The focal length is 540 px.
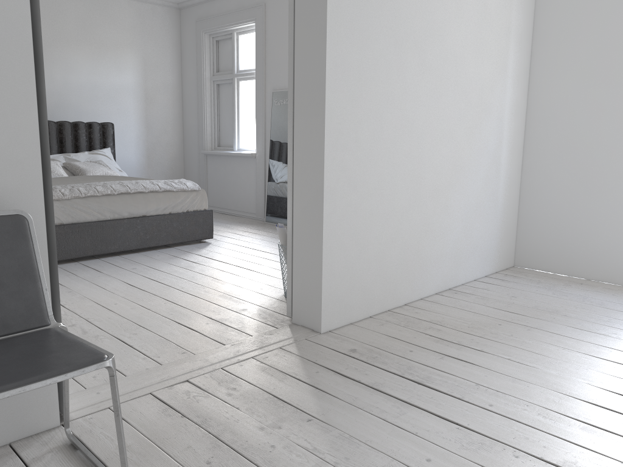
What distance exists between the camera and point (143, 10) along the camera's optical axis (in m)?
7.09

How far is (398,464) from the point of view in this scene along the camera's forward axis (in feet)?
5.64

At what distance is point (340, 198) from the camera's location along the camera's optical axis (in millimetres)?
2825

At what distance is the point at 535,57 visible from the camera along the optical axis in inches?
163

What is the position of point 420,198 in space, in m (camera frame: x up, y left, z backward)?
(0.21, -0.68, -3.35)

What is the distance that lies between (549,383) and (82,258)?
3675 mm

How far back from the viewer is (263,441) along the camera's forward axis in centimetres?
183

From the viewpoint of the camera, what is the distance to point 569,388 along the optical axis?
227 centimetres

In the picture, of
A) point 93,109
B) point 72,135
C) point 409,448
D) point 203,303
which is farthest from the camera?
point 93,109

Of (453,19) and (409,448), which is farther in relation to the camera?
(453,19)

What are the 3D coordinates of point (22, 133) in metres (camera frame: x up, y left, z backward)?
(0.31, 0.92, -1.71)

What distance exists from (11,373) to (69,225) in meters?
3.23

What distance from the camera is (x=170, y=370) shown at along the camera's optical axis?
7.78 ft

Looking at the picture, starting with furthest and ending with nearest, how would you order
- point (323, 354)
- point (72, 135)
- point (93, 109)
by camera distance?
1. point (93, 109)
2. point (72, 135)
3. point (323, 354)

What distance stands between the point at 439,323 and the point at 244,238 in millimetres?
2872

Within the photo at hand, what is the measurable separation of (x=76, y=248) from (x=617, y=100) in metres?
4.21

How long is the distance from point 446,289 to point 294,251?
1.33m

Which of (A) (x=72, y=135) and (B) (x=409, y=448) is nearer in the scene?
(B) (x=409, y=448)

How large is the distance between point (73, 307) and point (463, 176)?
8.68ft

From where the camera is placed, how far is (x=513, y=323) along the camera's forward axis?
3.05 metres

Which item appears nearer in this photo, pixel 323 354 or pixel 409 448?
pixel 409 448

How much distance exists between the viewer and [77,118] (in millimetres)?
6677

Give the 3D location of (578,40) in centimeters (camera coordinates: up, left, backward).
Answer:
(139, -194, -391)
